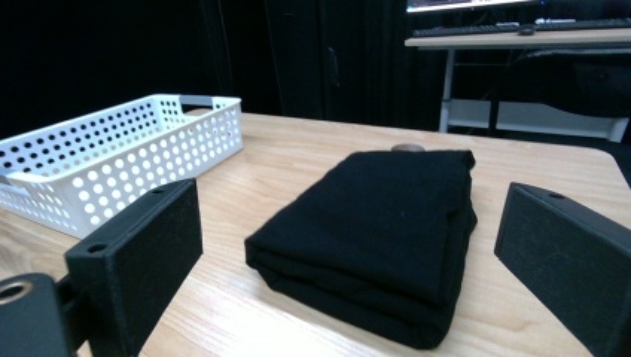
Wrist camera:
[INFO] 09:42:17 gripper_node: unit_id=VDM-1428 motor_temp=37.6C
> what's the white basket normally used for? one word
Storage
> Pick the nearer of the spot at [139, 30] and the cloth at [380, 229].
the cloth at [380, 229]
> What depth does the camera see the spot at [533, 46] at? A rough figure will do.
46in
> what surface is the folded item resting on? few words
Light wood-grain tabletop
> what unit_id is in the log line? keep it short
VDM-1428
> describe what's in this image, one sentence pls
A folded black cloth lies on a wooden table between two dark gripper fingers, with a white perforated plastic basket to the left and a desk with a keyboard in the background.
